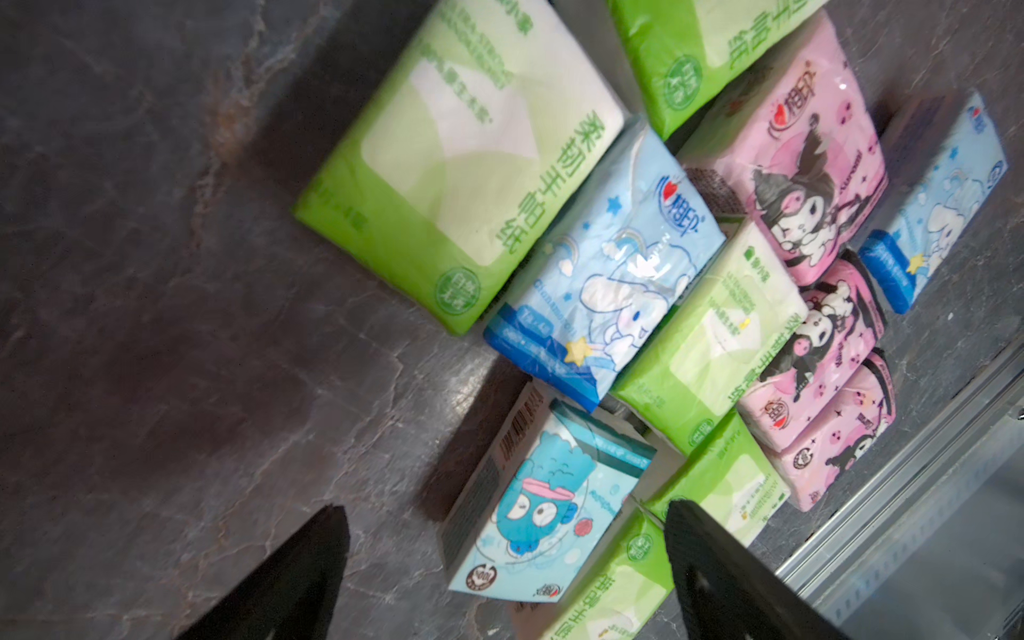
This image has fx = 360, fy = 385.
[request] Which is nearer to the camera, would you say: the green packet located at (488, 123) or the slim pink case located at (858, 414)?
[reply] Closer: the green packet
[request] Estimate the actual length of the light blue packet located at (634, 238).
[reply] around 2.9 in
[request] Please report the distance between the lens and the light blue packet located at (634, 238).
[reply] I'd estimate 4.2 in.
